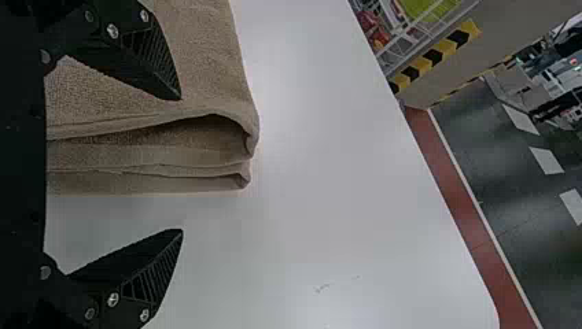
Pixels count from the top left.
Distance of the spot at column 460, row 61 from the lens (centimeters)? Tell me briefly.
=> I'd say 230.3 cm.
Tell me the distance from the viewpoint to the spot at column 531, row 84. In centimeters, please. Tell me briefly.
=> About 644.0 cm from the camera.
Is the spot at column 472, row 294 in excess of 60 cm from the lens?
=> No.
